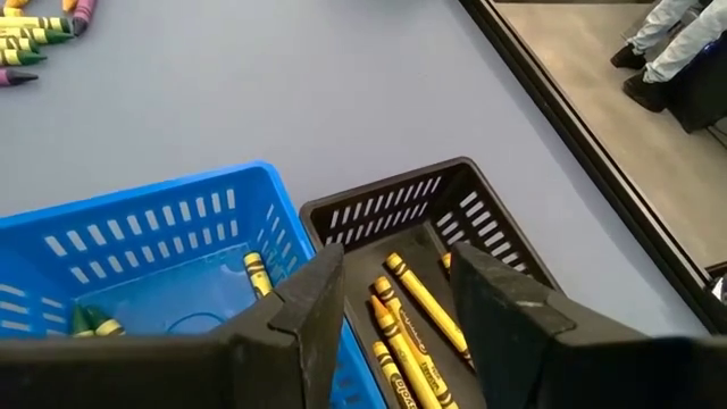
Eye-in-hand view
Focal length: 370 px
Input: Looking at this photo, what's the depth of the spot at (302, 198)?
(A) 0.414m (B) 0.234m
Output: (B)
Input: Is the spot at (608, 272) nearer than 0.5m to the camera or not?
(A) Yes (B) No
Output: (A)
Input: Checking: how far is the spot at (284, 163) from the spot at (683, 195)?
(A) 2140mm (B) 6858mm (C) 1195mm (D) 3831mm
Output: (A)
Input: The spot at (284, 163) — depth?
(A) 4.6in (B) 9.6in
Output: (B)
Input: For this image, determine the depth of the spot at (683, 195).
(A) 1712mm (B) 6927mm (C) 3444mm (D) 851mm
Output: (A)
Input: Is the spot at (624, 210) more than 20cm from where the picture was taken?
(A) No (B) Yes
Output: (B)
